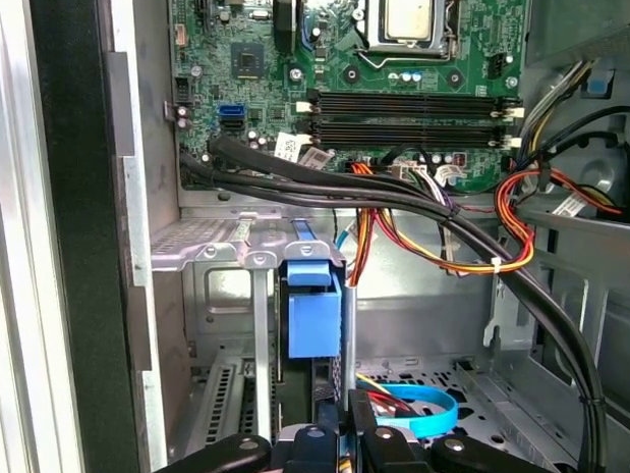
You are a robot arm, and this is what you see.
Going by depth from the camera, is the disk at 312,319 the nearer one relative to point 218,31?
yes

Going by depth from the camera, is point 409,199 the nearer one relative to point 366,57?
yes

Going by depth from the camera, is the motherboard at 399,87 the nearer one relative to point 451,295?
yes

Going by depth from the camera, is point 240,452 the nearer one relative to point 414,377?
yes

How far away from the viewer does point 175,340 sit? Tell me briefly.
Estimated at 27.2 cm.

